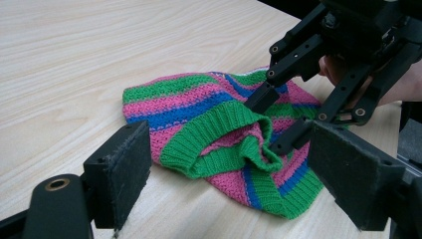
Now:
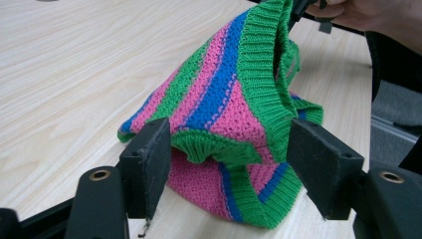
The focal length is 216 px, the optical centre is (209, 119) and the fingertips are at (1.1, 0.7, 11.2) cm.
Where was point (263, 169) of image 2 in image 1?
[284, 167]
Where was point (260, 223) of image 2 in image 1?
[278, 211]
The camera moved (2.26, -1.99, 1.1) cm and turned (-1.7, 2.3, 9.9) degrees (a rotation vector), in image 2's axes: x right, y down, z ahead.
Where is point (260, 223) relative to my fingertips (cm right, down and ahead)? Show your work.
Match in image 1: (278, 211)
Lens distortion: small
With the camera's turn undone = (278, 211) rotated by (1.7, -2.3, -9.9) degrees = (282, 190)
Parallax in y = 190 - 223 = -33 px
Pixels from centre = 190 - 119 = 71 px
Depth = (focal length * move down - pixels from centre * move ahead) / parallax = (216 * (-1.99) - 71 * 1.1) / (-33) = (-429.84 - 78.1) / (-33) = -507.94 / (-33) = 15.4 cm
Right of the camera = (x - centre x) * depth / focal length = (260 - 209) * 15.4 / 216 = 3.6 cm
Down from the camera = (y - centre y) * depth / focal length = (223 - 119) * 15.4 / 216 = 7.4 cm
Offset = (right, down, depth) - fingertips = (3.6, 7.4, 15.4) - (1.1, 0.7, 11.2) = (2.5, 6.7, 4.2) cm
Is that point where the fingertips would close? no
